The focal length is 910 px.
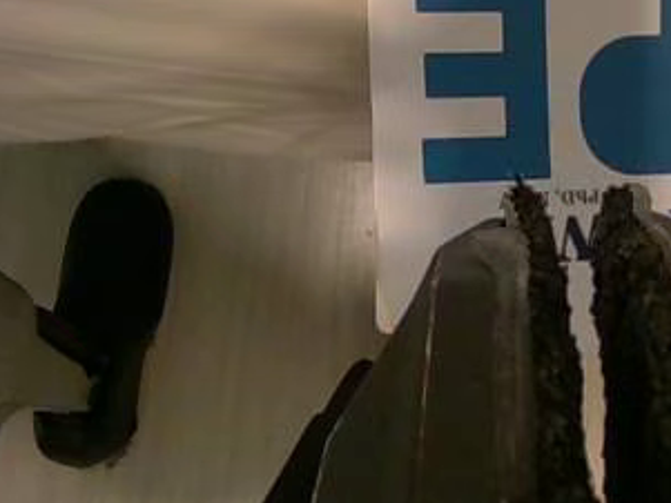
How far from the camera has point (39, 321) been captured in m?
0.561

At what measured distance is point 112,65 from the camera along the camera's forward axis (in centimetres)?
22.7

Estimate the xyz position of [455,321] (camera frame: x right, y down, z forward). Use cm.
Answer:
(1.0, 0.6, 7.6)

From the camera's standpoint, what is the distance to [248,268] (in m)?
0.672

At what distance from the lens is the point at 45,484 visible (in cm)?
71.2

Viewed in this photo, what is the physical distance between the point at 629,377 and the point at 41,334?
525 mm

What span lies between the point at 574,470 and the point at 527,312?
0.015m

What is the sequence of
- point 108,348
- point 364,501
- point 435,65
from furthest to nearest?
point 108,348
point 435,65
point 364,501

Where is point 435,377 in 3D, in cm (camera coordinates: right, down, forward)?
(0.8, 1.0, 7.0)

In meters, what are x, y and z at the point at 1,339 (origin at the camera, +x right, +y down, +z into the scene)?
(-0.160, 0.041, 0.474)

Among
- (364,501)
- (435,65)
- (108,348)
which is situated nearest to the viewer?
(364,501)

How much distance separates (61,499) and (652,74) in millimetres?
640

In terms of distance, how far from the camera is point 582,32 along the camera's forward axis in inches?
6.44

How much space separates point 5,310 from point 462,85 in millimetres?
371

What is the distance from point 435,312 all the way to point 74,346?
57.5cm

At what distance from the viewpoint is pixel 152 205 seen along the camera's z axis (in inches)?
25.98

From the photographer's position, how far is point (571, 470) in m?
0.065

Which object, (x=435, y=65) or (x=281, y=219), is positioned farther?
(x=281, y=219)

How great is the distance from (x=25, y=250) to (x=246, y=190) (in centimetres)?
16.5

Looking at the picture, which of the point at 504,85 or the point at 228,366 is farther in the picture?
the point at 228,366

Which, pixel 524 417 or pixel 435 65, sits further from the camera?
pixel 435 65

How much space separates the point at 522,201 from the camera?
10.7cm

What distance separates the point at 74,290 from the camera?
66.9 centimetres
